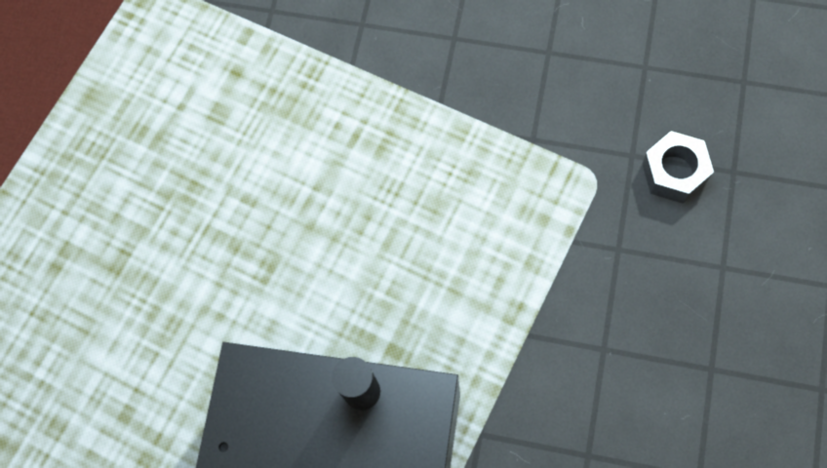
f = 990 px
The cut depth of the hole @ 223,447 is 4mm.
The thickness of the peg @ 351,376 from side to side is 17mm.
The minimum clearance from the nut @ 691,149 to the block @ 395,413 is 155mm.
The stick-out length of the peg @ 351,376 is 41mm.
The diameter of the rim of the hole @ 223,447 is 5mm.
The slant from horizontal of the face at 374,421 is 0 degrees.
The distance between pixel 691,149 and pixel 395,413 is 223mm.
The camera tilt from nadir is 18 degrees.
